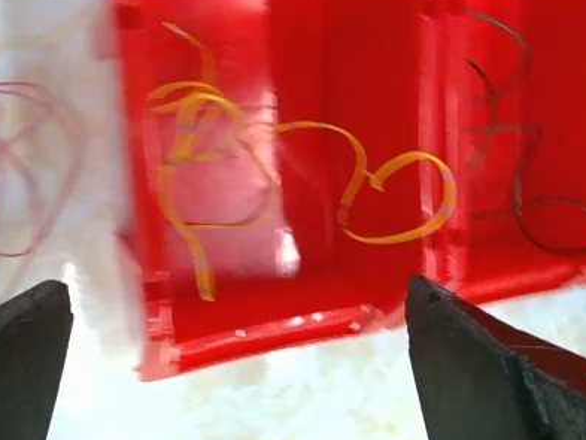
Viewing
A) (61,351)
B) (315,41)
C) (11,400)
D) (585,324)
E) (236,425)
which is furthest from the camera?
(585,324)

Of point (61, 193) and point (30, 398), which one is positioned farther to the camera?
point (61, 193)

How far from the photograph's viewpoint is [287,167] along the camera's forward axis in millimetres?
288

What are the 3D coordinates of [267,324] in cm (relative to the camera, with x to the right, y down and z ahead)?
(-1.1, 4.5, 25.1)

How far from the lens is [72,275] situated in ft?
0.844

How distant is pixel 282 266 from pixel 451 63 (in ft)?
0.416

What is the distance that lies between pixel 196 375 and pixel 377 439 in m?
0.121

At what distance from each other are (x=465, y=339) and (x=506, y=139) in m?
0.251

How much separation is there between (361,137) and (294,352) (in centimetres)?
12.1

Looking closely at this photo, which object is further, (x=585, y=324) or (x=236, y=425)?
(x=585, y=324)

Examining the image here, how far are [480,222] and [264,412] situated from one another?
160 millimetres

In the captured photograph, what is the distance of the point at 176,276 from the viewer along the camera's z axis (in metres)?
0.274

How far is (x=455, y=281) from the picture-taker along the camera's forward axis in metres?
0.245

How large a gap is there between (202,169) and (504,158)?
0.175m

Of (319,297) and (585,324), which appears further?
(585,324)

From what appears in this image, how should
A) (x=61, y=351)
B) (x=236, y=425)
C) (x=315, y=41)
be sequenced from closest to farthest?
(x=61, y=351)
(x=315, y=41)
(x=236, y=425)

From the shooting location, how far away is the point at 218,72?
0.875ft

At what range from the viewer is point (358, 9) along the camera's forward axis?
0.251m

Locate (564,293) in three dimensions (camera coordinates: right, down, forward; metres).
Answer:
(0.168, 0.046, 0.382)

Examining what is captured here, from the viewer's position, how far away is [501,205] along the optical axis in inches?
13.55

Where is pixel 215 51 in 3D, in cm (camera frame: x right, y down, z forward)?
(-3.6, -7.7, 26.4)

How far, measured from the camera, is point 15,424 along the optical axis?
0.350 ft

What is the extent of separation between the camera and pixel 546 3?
0.309 metres
